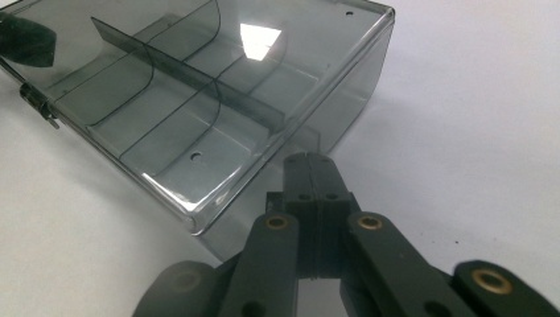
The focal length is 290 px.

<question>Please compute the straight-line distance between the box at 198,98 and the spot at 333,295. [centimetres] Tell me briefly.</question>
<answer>Just about 12.7 cm.</answer>
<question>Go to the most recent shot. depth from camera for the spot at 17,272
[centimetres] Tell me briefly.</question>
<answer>The camera is 12.0 cm from the spot at 17,272.</answer>
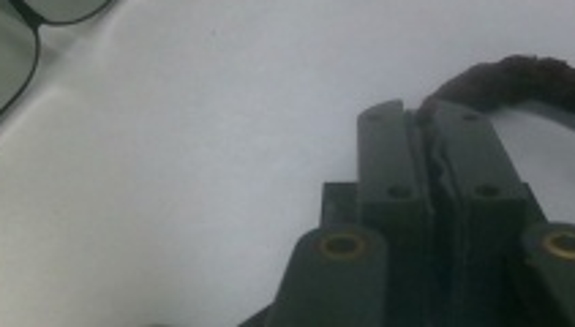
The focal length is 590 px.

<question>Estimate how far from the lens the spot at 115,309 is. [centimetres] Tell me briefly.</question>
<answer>11.7 cm.</answer>
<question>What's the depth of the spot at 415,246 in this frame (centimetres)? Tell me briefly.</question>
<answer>7.5 cm or so.</answer>
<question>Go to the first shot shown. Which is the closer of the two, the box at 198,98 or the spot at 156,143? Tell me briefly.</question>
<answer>The spot at 156,143 is the nearer one.</answer>
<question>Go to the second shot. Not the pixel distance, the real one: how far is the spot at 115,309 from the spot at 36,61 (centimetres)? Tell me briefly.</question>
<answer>6.4 cm</answer>
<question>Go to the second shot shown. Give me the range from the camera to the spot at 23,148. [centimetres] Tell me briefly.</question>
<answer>Roughly 13.6 cm from the viewpoint.</answer>
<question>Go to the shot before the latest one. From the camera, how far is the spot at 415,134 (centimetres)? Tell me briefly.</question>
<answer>Approximately 14.6 cm.</answer>
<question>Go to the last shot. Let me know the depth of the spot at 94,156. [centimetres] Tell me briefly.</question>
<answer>It's about 13.1 cm away.</answer>
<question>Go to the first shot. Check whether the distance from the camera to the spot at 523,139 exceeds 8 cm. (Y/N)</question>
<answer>Y</answer>
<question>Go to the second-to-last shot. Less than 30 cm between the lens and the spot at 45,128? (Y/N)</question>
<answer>Y</answer>
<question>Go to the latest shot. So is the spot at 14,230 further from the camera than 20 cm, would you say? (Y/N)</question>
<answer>N</answer>
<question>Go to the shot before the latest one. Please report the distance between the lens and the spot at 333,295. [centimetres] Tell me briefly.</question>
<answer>10.6 cm, roughly.</answer>
